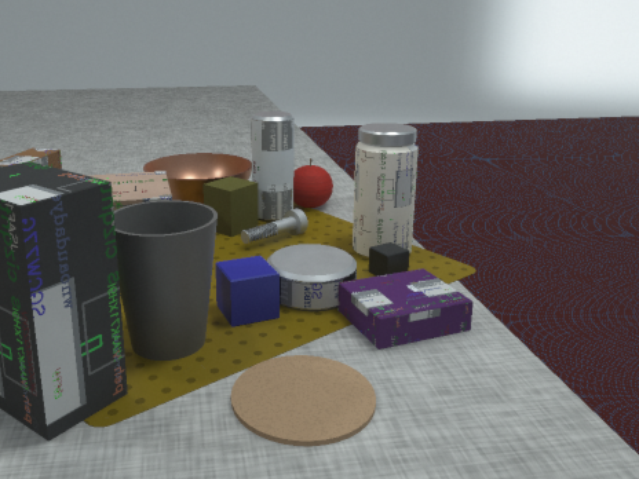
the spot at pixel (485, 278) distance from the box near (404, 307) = 199 centimetres
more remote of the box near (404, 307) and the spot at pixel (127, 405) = the box near (404, 307)
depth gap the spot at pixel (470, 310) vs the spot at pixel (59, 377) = 15 centimetres
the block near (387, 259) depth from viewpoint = 63 centimetres
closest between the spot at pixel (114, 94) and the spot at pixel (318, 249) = the spot at pixel (318, 249)
